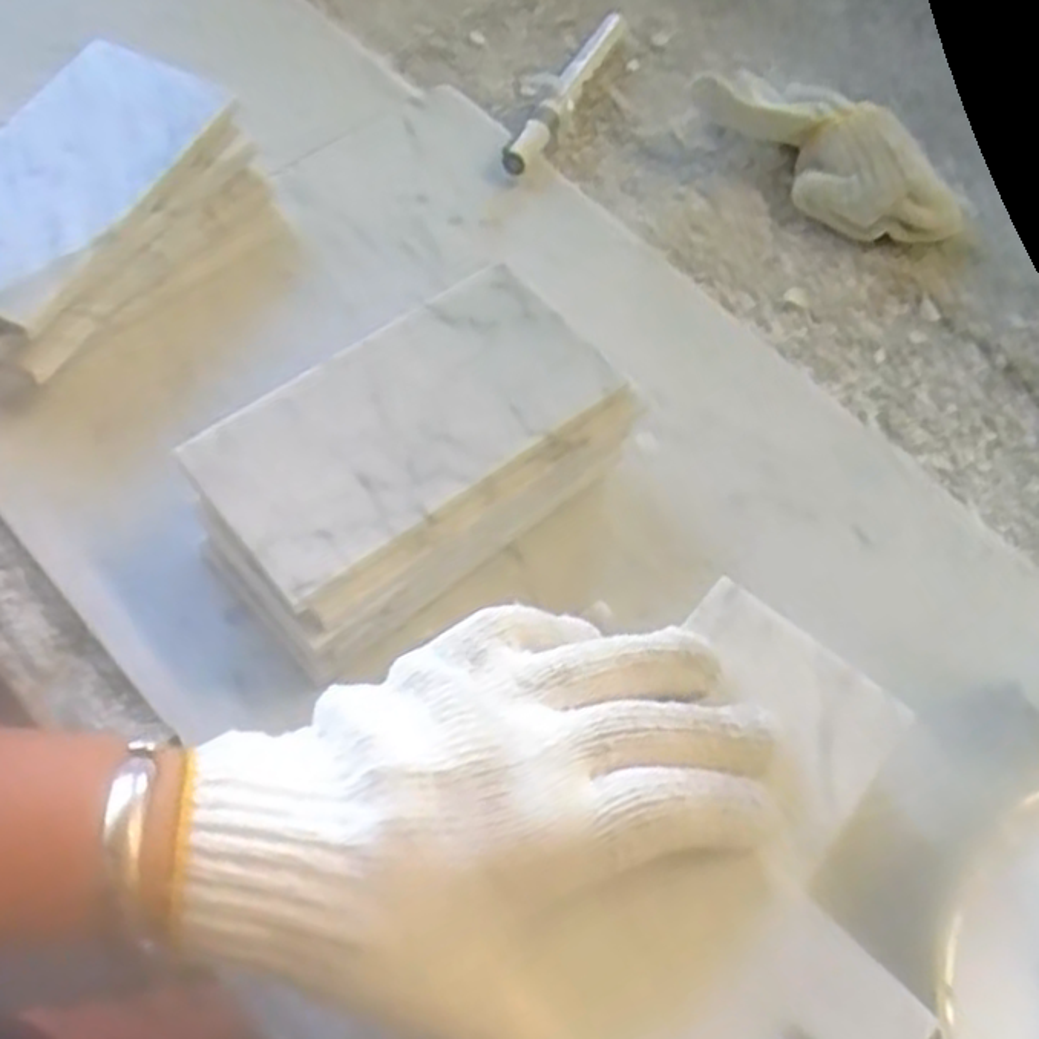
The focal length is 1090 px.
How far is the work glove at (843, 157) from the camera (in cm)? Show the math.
Opposite edges: (695, 80), (962, 228)
True size across the view ≈ 14.9 cm
Size in the image = √((962 - 695)² + (228 - 80)²) = 305 px
Depth = focal length × true size / size in the image = 1090 × 14.9 / 305 = 53.2 cm
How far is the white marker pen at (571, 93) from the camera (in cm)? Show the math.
Opposite edges: (622, 16), (508, 172)
True size across the view ≈ 9.8 cm
Size in the image = √((622 - 508)² + (172 - 16)²) = 193 px
Depth = focal length × true size / size in the image = 1090 × 9.8 / 193 = 55.3 cm
